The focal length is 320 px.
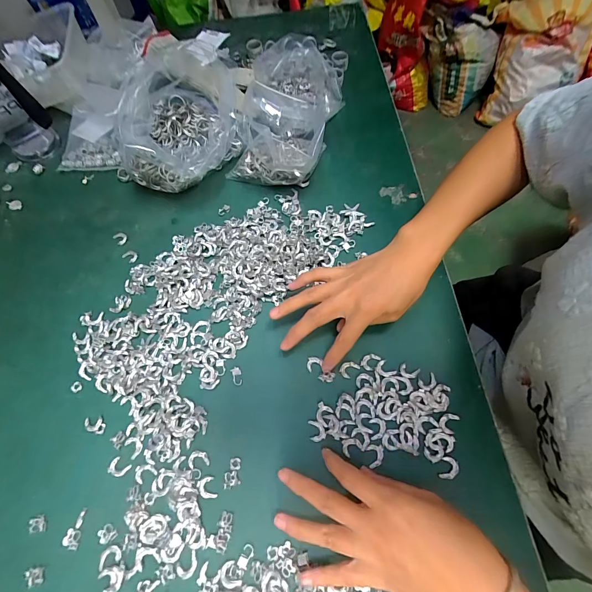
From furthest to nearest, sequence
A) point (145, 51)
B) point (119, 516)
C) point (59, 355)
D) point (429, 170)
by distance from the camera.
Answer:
point (429, 170), point (145, 51), point (59, 355), point (119, 516)

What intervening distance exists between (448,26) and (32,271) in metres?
1.738

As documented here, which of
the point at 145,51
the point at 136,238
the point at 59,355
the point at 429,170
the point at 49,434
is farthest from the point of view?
the point at 429,170

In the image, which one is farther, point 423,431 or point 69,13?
point 69,13

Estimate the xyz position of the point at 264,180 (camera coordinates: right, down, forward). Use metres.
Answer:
(-0.042, -0.153, 0.420)

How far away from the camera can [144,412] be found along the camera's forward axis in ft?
1.006

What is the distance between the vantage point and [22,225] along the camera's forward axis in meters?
0.416

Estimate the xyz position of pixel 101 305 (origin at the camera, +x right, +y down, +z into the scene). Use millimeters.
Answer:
(-224, 11, 363)

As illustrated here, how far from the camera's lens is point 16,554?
0.269 m

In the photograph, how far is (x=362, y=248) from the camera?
1.233 feet

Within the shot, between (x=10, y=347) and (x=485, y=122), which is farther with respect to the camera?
(x=485, y=122)

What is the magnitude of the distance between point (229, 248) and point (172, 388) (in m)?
0.168

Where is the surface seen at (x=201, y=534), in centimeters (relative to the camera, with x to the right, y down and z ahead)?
(-8.0, 20.1, 26.7)

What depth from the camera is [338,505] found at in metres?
0.235

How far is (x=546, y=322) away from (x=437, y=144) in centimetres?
151.2

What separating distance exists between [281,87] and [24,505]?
564 mm

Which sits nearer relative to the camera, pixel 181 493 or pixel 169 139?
pixel 181 493

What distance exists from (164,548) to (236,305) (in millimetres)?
221

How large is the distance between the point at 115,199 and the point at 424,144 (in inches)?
56.52

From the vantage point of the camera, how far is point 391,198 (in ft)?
1.342

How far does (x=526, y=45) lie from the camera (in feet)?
4.167

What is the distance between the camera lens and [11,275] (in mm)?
379

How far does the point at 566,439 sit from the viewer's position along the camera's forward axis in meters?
0.215
